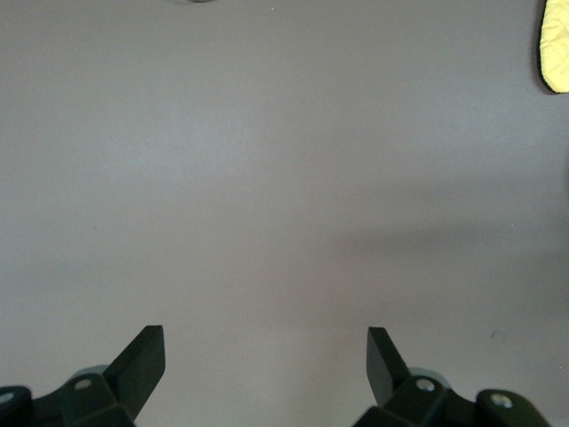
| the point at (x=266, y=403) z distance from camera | 66.1 cm |
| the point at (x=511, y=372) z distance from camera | 62.9 cm |
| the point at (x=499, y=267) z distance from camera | 60.0 cm |
